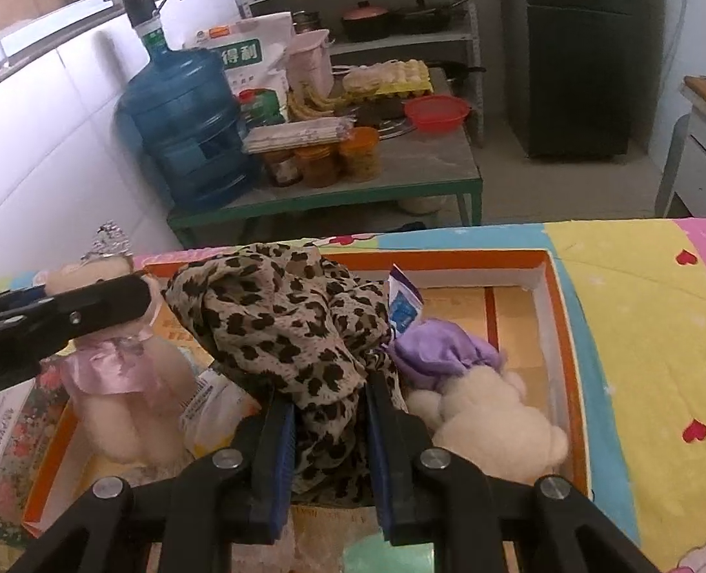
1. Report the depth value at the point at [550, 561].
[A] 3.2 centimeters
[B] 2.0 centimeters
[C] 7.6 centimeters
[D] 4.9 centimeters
[D] 4.9 centimeters
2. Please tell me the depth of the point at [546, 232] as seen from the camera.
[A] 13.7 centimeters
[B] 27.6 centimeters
[B] 27.6 centimeters
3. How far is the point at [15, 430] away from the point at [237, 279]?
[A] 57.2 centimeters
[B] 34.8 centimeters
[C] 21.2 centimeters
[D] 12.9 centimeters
[C] 21.2 centimeters
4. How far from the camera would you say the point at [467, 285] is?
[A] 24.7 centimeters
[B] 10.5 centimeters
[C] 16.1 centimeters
[A] 24.7 centimeters
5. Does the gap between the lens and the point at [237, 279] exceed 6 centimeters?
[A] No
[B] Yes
[B] Yes
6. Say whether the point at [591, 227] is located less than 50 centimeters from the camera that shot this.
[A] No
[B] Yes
[B] Yes
